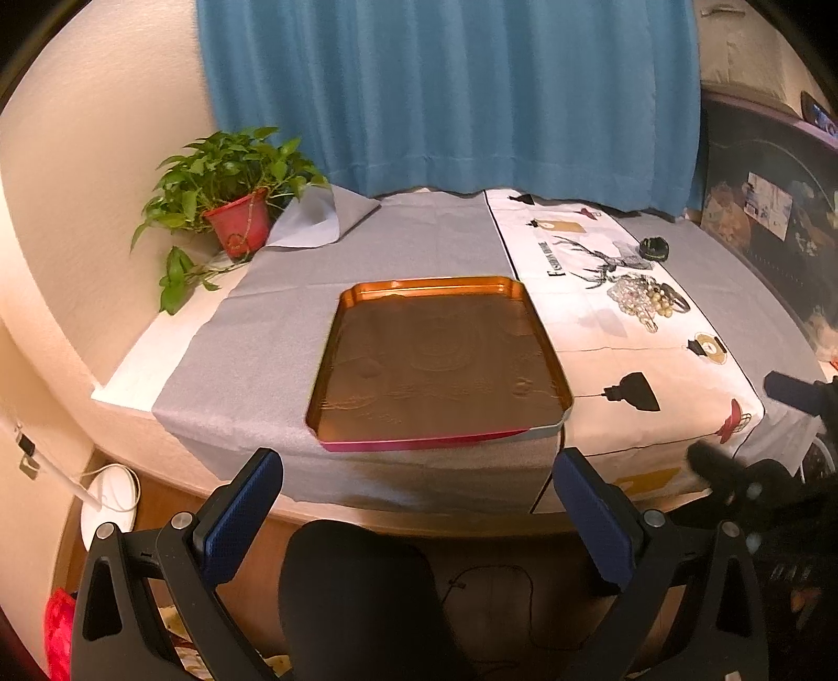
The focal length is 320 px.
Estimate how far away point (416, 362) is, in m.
0.351
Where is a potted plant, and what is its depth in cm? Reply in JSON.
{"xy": [234, 185], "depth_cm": 52.3}
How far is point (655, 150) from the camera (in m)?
0.511
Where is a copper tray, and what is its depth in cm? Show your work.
Location: (426, 362)
Opposite edges: (319, 370), (555, 355)
Apparent size = √((555 − 319)² + (370 − 355)²) = 236 px
Actual size ≈ 25.8 cm
Distance = focal length × actual size / apparent size = 320 × 25.8 / 236 = 35.0 cm
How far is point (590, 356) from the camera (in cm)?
32.9
